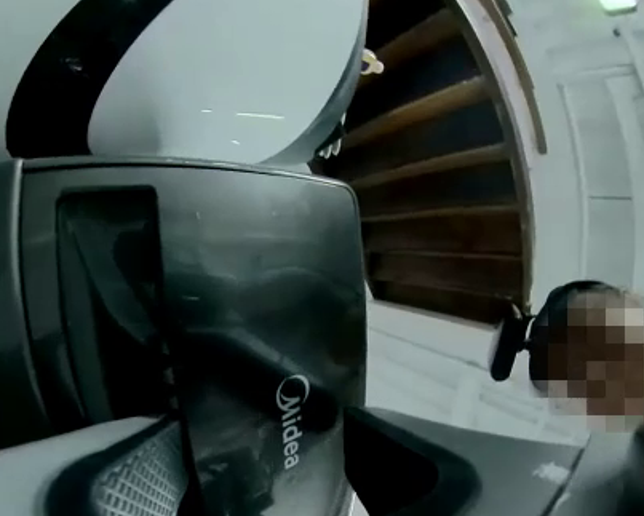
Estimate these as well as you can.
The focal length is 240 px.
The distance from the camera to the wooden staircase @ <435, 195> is 52.5 in.
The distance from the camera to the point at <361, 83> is 47.6 in.
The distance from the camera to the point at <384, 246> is 72.1 in.
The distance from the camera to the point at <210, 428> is 2.7 in.
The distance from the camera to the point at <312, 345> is 3.8 in.
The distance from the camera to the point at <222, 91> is 9.9 in.
